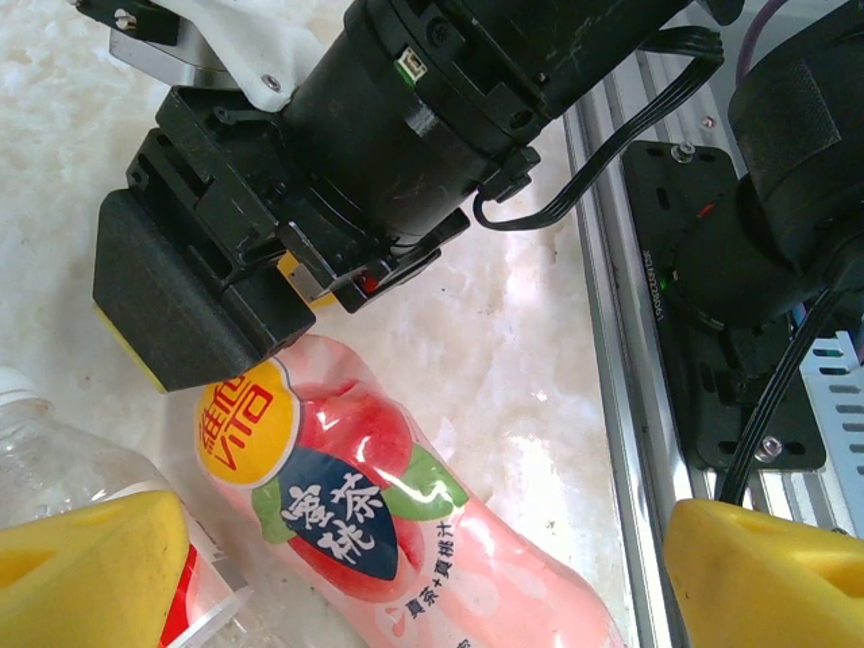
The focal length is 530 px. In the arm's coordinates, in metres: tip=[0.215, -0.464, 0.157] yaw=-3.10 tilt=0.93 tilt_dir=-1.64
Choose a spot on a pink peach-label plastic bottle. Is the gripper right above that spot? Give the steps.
Pink peach-label plastic bottle: pixel (338, 500)
Where the gripper would land: (391, 552)
Gap right in the picture ≈ -0.016 m
Gap up in the picture ≈ 0.015 m
Picture right, in the arm's axes = (cos(yaw), sin(yaw)) = (cos(-3.10), sin(-3.10)) = (-0.999, -0.042)
Picture up, in the arm's axes = (-sin(yaw), cos(yaw)) = (0.042, -0.999)
Move = gap right × picture right + gap up × picture up = -0.016 × (-0.999, -0.042) + 0.015 × (0.042, -0.999) = (0.017, -0.014) m
New position = tip + move = (0.215, -0.464) + (0.017, -0.014) = (0.232, -0.478) m
Length of the move = √(0.017² + (-0.014)²) = 0.022 m
Lined up (within 0.02 m)? 0.022 ≥ 0.02, so no
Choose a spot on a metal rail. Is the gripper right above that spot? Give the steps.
Metal rail: pixel (608, 338)
Where the gripper would land: (391, 552)
Gap right in the picture ≈ 0.115 m
Gap up in the picture ≈ 0.109 m
Picture right, in the arm's axes = (cos(yaw), sin(yaw)) = (cos(-3.10), sin(-3.10)) = (-0.999, -0.042)
Picture up, in the arm's axes = (-sin(yaw), cos(yaw)) = (0.042, -0.999)
Move = gap right × picture right + gap up × picture up = 0.115 × (-0.999, -0.042) + 0.109 × (0.042, -0.999) = (-0.110, -0.114) m
New position = tip + move = (0.215, -0.464) + (-0.110, -0.114) = (0.105, -0.578) m
Length of the move = √((-0.110)² + (-0.114)²) = 0.158 m
Lined up (within 0.02 m)? 0.158 ≥ 0.02, so no
